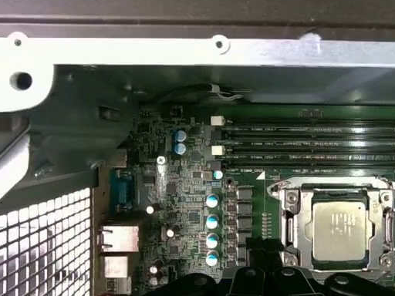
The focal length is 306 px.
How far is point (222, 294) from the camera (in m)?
0.101
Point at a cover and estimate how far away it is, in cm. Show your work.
Position in the image: (294, 229)
Opposite edges: (281, 228), (394, 228)
Apparent size = 394 − 281 = 113 px
True size ≈ 8.3 cm
Depth = focal length × true size ÷ apparent size = 306 × 8.3 ÷ 113 = 22.5 cm
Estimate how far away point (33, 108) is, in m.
0.090
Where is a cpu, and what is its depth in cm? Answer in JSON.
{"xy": [339, 232], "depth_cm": 21.7}
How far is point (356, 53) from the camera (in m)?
0.077
